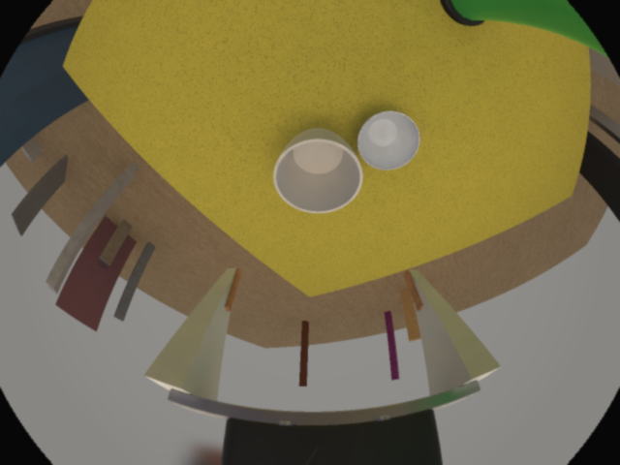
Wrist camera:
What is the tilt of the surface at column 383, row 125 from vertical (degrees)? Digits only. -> 90
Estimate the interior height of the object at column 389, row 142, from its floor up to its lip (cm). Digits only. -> 4
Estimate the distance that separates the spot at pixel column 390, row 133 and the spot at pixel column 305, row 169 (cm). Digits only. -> 18
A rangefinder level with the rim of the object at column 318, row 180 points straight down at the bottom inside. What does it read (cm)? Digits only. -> 9
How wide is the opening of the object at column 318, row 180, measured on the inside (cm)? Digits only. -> 13
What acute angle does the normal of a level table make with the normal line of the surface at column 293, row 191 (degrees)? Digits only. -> 82
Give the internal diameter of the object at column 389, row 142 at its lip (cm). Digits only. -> 11
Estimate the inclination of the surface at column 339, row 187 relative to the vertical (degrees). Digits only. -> 10
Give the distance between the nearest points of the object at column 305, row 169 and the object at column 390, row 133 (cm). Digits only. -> 1
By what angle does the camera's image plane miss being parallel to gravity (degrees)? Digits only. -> 42
